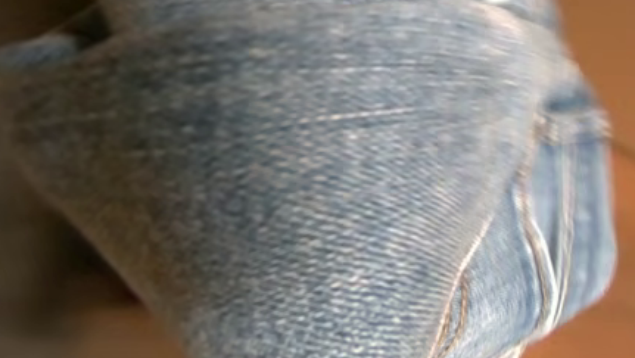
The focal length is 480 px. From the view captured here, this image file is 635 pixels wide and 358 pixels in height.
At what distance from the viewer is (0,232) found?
0.607ft

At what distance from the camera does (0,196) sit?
0.184 meters

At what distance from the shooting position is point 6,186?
0.185m

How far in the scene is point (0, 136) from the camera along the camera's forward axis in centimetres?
18.3

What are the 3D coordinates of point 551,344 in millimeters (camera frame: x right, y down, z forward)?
(209, 147, 413)

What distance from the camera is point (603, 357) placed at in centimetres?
45.3

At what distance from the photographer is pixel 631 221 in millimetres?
493

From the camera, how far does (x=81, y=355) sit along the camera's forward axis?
8.08 inches

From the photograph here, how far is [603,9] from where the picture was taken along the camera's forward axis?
23.6 centimetres

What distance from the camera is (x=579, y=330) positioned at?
1.427 feet
